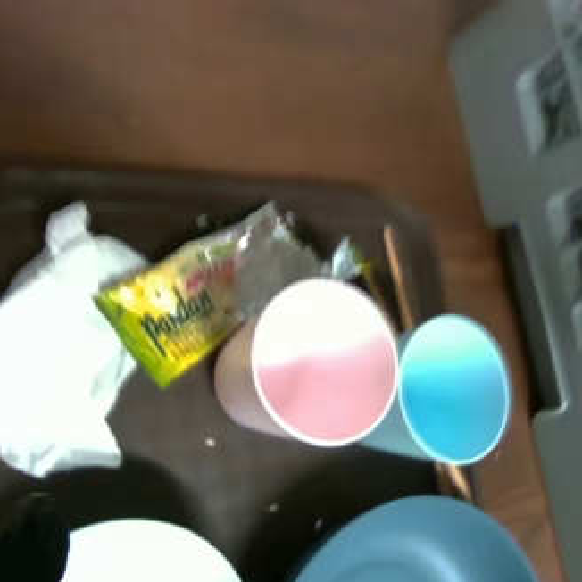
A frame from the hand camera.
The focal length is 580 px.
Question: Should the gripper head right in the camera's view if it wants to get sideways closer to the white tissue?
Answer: No.

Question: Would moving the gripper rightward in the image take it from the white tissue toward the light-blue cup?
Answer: Yes.

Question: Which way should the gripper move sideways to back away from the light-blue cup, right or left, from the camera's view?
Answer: Left.

